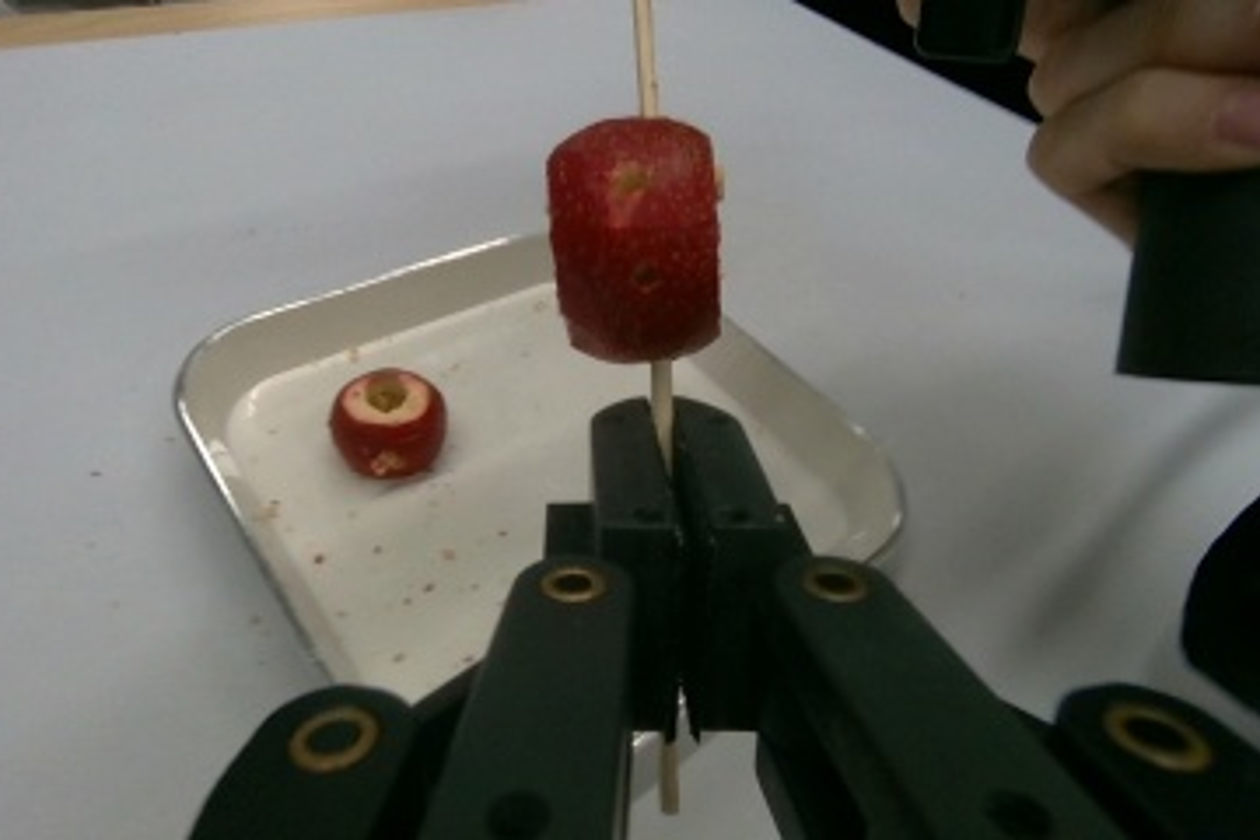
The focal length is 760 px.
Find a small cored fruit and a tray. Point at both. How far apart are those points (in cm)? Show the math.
Small cored fruit: at (386, 414), depth ≈ 18.8 cm
Tray: at (393, 558), depth ≈ 18.1 cm
Gap in the image plane ≈ 3.4 cm
Depth gap = 18.8 − 18.1 = 0.7 cm
Straight-line distance = √(gap in the image plane² + depth gap²) = √(3.4² + 0.7²) = 3.5 cm
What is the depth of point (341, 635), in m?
0.166
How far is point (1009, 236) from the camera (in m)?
0.340
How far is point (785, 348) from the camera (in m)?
0.263
